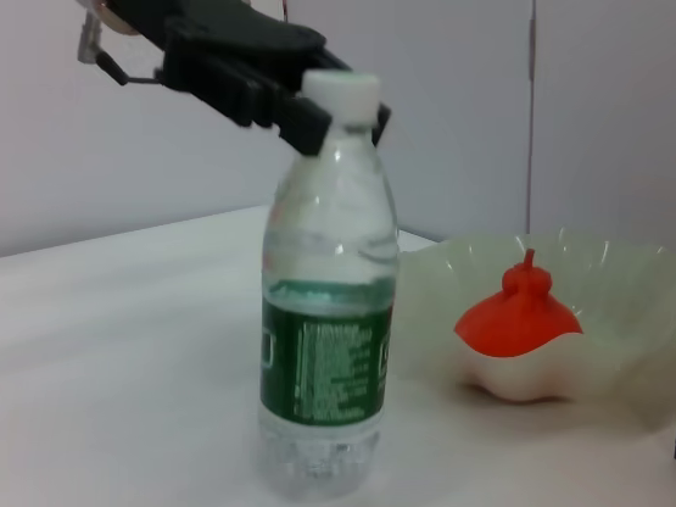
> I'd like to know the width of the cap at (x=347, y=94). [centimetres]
Something like 2.1 centimetres.
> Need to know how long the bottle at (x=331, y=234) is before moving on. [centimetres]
20.9 centimetres, roughly.
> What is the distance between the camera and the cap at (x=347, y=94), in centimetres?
30.6 centimetres.
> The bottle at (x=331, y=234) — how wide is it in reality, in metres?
I'd put it at 0.060 metres.
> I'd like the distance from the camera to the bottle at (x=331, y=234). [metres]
Around 0.314 metres.
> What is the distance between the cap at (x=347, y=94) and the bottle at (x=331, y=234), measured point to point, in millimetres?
roughly 58 millimetres
